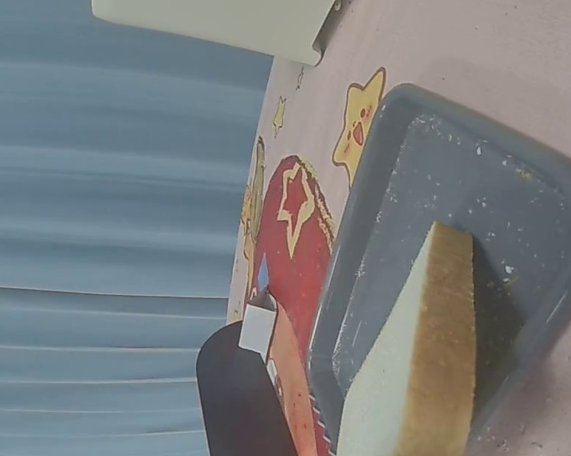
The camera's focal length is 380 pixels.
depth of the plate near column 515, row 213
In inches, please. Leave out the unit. 3.4
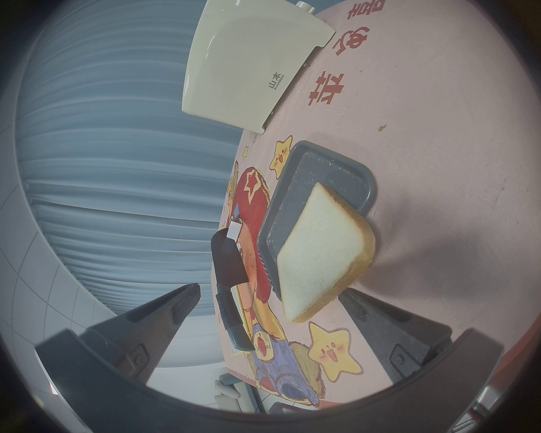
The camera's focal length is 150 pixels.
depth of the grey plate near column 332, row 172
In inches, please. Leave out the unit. 4.5
